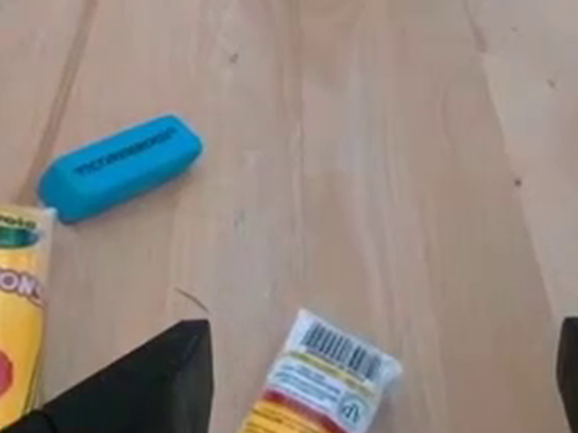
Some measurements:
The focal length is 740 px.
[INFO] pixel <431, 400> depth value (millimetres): 234
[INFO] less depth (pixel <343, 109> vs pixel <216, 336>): pixel <216, 336>
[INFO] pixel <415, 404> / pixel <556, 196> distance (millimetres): 130
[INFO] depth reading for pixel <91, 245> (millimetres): 247
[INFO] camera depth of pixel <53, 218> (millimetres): 231
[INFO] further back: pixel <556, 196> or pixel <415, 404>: pixel <556, 196>
